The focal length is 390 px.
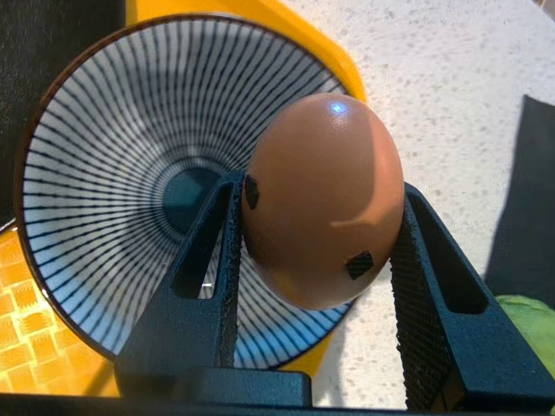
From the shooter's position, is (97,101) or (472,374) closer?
(472,374)

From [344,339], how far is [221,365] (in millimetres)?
155

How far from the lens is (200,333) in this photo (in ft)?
0.235

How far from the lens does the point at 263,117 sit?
0.512 feet

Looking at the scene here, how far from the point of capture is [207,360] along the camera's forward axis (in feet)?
0.221

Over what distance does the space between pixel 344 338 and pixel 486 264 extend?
10.8 cm

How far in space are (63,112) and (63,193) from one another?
0.024m

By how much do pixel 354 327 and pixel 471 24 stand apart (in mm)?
198

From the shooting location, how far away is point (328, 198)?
9.0 centimetres

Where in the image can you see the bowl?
(130, 138)

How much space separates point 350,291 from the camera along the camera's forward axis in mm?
101

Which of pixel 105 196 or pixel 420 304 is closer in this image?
pixel 420 304

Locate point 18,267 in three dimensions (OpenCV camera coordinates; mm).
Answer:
(-104, 24, 157)

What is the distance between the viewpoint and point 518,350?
0.231 ft

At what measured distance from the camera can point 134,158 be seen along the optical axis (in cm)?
14.8

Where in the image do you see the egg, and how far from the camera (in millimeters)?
(322, 199), 90 millimeters

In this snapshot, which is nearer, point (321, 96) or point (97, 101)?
point (321, 96)

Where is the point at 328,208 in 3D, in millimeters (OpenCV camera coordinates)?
(12, 0, 90)

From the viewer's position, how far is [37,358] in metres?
0.159
